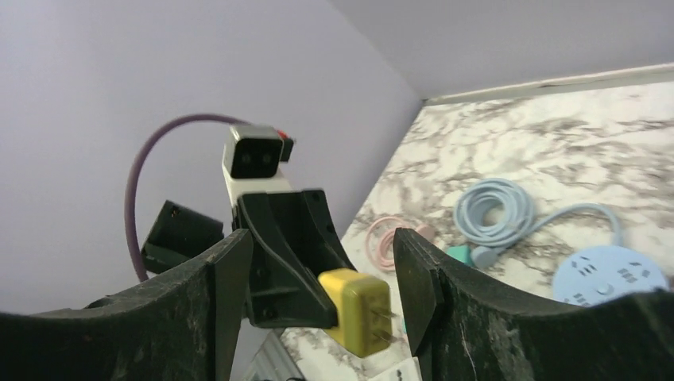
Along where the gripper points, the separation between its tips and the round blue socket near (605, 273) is 9 cm.
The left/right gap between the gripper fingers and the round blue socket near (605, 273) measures 31 cm right.
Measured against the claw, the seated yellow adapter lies right.
